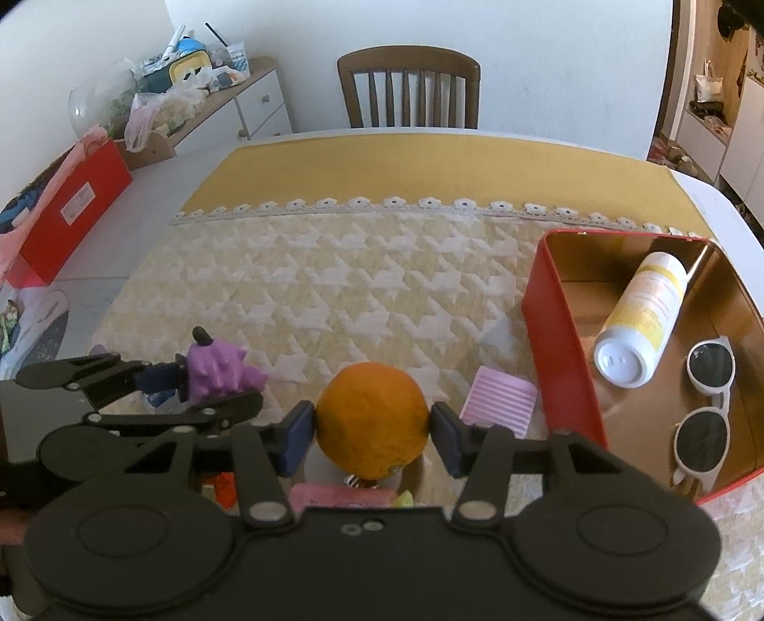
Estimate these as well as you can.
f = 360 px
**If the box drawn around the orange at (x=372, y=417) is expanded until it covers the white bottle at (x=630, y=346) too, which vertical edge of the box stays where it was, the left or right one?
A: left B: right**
A

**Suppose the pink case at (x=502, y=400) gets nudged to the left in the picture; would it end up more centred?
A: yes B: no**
A

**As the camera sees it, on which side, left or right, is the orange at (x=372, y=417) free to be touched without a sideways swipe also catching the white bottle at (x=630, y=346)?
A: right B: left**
B

